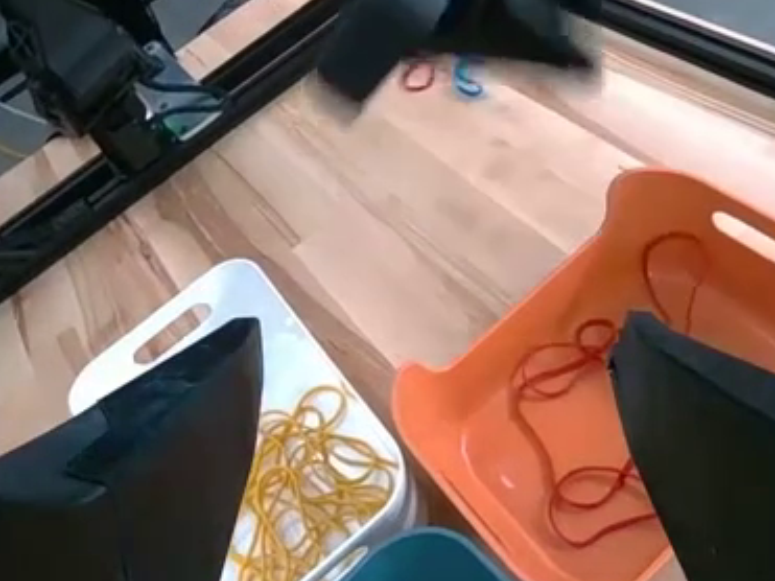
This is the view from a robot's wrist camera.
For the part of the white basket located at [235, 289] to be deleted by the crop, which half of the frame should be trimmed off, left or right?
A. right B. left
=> B
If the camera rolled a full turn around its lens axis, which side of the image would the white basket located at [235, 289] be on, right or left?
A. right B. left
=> B
